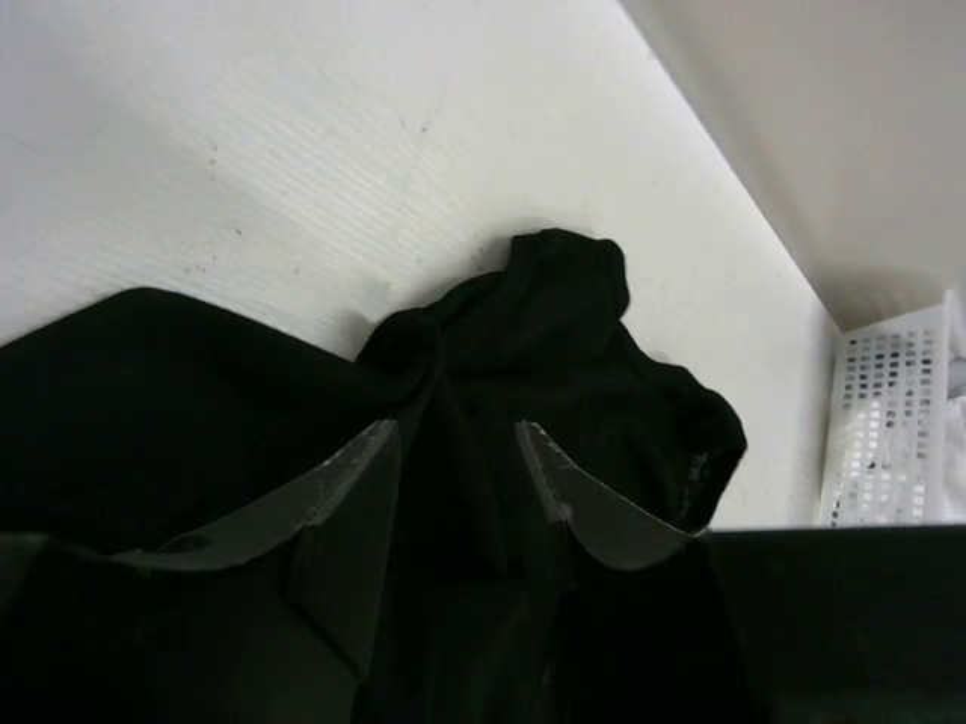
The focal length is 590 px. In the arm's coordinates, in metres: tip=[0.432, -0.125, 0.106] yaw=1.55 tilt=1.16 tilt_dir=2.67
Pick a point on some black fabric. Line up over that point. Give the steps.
Black fabric: at (159, 411)
Going straight down, the gripper lands at: (302, 432)
Gap right in the picture ~ -0.045 m
Gap up in the picture ~ 0.007 m
Picture right, in the arm's axes = (cos(yaw), sin(yaw)) = (cos(1.55), sin(1.55)) = (0.021, 1.000)
Picture up, in the arm's axes = (-sin(yaw), cos(yaw)) = (-1.000, 0.021)
Move = gap right * picture right + gap up * picture up = -0.045 * (0.021, 1.000) + 0.007 * (-1.000, 0.021) = (-0.008, -0.045) m
Target = tip + move = (0.432, -0.125) + (-0.008, -0.045) = (0.424, -0.170) m
Length of the move = sqrt((-0.008)**2 + (-0.045)**2) = 0.046 m
Lined up already (within 0.02 m)? 0.046 >= 0.02, so no
